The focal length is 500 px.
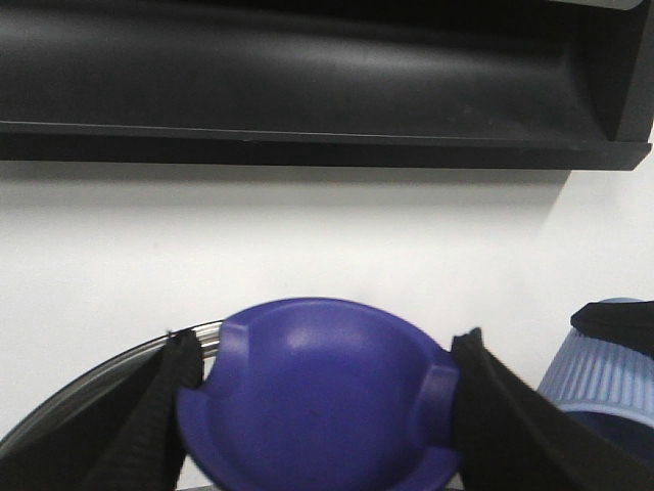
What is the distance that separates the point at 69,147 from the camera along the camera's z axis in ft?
1.003

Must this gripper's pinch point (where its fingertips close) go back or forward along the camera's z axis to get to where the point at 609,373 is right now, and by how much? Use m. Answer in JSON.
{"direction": "forward", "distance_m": 0.101}

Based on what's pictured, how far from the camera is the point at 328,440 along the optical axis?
10.7cm

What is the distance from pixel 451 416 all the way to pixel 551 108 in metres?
0.368

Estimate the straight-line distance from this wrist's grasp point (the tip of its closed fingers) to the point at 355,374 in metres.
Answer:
0.008

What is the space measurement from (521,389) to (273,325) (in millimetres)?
57

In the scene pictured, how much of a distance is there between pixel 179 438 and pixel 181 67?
11.42 inches

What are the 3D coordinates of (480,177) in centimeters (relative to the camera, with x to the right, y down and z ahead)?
(13.9, -4.3, 45.7)

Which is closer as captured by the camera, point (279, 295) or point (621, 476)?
point (621, 476)

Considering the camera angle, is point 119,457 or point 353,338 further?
point 353,338

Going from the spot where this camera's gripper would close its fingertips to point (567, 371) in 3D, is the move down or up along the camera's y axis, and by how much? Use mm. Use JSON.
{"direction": "down", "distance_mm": 34}

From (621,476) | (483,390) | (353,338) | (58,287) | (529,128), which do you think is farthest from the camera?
(529,128)

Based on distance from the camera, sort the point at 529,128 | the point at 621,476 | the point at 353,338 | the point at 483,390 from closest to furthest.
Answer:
the point at 621,476 → the point at 483,390 → the point at 353,338 → the point at 529,128

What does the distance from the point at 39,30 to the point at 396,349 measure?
12.49 inches

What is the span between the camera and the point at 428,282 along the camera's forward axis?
46.4 centimetres

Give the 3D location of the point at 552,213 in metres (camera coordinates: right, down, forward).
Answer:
(0.215, -0.011, 0.486)

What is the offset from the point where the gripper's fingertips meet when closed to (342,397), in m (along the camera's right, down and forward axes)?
(0.004, 0.006, -0.001)

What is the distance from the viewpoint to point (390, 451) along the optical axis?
104mm

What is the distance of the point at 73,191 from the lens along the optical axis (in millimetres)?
361

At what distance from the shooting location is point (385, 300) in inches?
17.92

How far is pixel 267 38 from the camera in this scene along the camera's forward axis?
35.6cm

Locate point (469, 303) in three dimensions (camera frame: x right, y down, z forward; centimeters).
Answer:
(13.5, 7.4, 48.2)

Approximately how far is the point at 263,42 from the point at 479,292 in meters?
0.299

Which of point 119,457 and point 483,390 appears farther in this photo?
point 483,390

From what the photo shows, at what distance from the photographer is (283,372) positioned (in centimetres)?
11.6

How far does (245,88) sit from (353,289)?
0.196 m

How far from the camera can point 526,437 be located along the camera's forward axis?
7.6 centimetres
